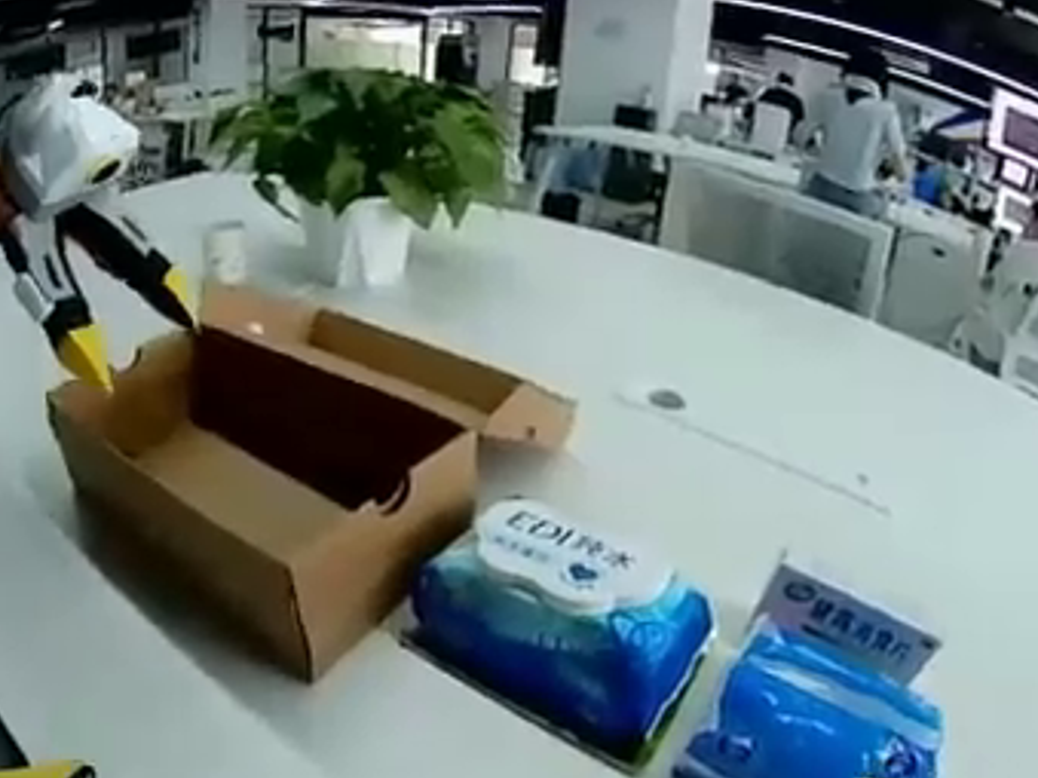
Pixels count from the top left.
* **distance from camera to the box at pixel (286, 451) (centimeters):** 49.6
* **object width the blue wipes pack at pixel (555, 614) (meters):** 0.101
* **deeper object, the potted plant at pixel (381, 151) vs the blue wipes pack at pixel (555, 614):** potted plant
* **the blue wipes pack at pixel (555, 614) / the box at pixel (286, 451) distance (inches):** 10.9
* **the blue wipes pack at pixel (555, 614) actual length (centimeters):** 14.4
